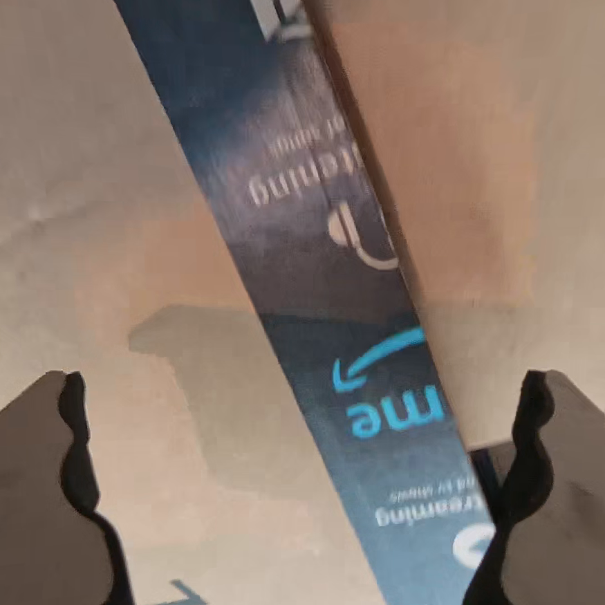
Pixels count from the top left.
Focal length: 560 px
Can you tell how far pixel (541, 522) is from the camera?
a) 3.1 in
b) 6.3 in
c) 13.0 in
a) 3.1 in
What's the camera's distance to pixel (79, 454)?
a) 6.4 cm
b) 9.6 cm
b) 9.6 cm
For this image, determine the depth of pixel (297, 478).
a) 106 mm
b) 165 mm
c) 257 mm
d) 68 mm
b) 165 mm
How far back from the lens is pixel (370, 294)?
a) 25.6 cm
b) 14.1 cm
b) 14.1 cm
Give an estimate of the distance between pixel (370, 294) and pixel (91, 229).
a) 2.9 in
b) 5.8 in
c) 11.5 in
a) 2.9 in
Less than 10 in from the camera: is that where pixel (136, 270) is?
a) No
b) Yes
b) Yes
